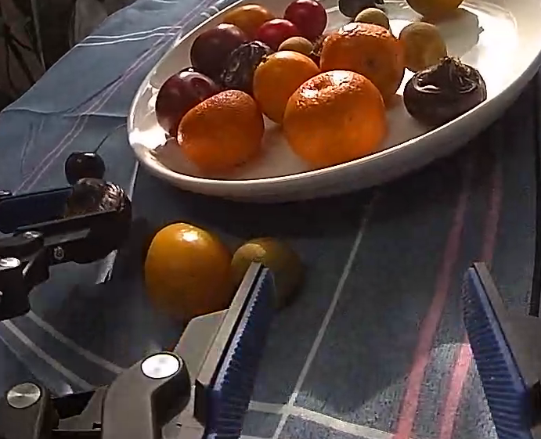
camera depth of point (474, 225) = 17.6 centimeters
point (95, 174) depth from viewpoint = 29.8 centimeters
sensor-to-point (71, 350) distance = 21.2 centimeters
point (474, 225) / point (110, 102) distance = 32.6 centimeters
Euclidean point (22, 1)–point (183, 87) = 195.7 centimeters
depth of point (22, 1) = 170.7 centimeters
point (110, 102) depth estimate = 39.5 centimeters
